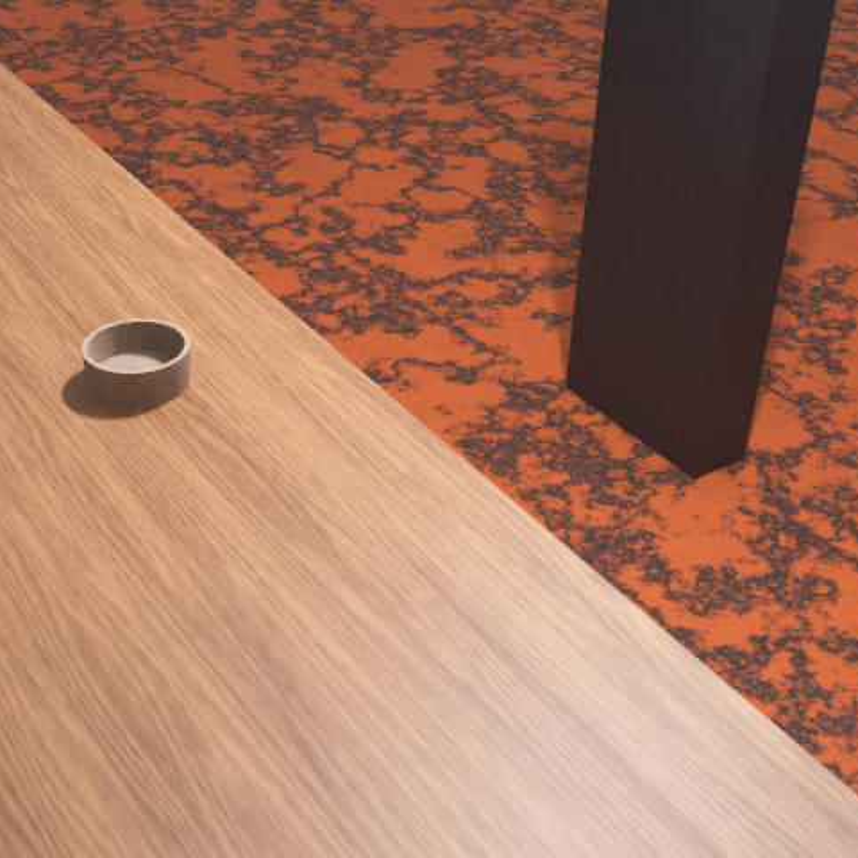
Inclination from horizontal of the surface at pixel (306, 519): 0 deg
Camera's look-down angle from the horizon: 34 deg
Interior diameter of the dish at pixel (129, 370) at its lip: 6cm
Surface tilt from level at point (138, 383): 87 deg
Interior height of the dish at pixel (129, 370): 2cm
